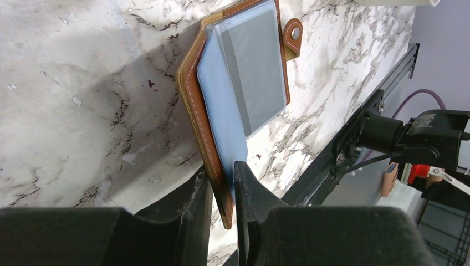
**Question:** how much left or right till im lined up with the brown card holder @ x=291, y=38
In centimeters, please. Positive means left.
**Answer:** -5.2

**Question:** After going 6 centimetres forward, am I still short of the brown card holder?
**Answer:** yes

